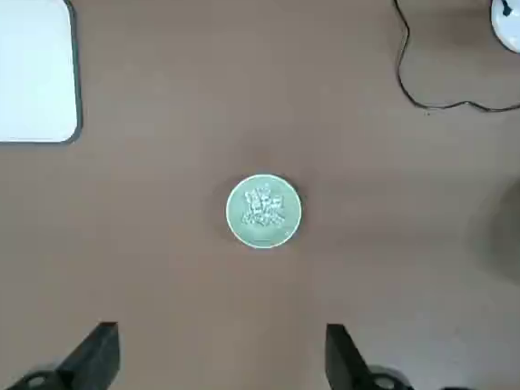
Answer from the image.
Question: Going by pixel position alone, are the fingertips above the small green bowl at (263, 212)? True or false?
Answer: false

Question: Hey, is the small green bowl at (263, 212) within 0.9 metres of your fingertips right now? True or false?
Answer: true

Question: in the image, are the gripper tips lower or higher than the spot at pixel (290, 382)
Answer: higher

